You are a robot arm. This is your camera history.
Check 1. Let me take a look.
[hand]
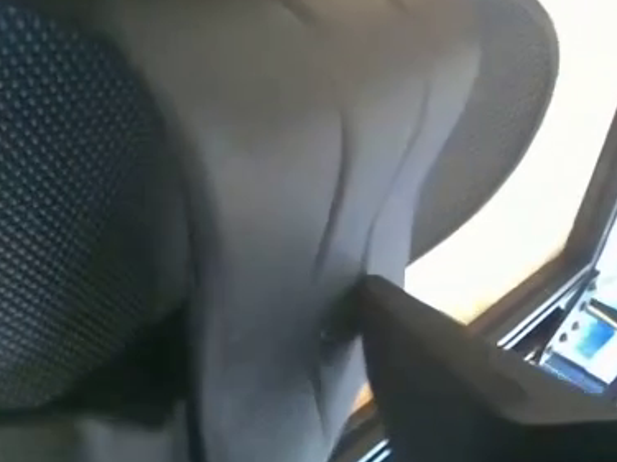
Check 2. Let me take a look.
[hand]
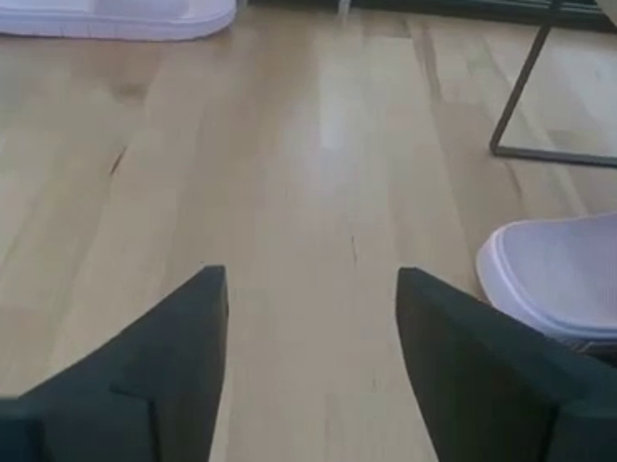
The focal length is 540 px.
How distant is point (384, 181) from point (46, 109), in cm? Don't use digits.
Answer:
twenty-six centimetres
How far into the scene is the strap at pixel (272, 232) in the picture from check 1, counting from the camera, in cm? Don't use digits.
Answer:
eight centimetres
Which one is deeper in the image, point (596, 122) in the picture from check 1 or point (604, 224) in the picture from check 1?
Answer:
point (604, 224) in the picture from check 1
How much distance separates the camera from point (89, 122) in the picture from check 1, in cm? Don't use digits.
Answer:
eight centimetres
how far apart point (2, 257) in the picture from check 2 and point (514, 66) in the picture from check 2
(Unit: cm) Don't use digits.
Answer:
forty-seven centimetres
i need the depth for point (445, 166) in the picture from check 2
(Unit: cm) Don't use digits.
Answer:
forty-one centimetres
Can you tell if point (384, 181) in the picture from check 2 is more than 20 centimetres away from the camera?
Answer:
yes
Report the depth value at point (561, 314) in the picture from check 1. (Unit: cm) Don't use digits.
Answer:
forty-one centimetres
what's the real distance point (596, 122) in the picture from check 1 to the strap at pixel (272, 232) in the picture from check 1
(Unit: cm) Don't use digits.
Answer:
thirty-one centimetres
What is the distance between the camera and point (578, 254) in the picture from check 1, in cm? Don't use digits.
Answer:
forty-one centimetres
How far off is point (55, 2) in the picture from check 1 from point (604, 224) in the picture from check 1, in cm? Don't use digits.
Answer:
forty-one centimetres
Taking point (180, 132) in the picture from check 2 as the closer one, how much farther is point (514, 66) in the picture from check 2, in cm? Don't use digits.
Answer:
thirteen centimetres
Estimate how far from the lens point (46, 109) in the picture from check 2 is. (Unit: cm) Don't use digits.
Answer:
forty centimetres
